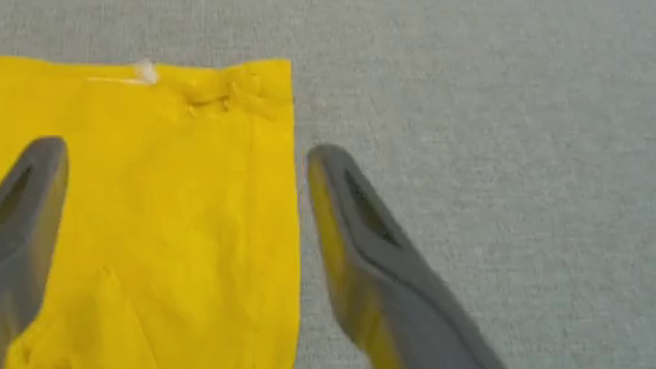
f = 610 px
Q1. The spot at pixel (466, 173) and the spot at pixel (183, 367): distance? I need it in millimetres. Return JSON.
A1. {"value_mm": 127}

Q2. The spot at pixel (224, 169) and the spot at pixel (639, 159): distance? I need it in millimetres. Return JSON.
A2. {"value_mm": 163}

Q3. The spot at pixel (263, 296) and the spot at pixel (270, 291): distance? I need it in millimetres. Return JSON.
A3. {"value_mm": 3}

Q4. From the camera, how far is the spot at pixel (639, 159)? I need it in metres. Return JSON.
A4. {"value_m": 0.274}

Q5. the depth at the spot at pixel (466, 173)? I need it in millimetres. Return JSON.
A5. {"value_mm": 247}

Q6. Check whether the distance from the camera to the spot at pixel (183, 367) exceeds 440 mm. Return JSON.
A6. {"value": false}

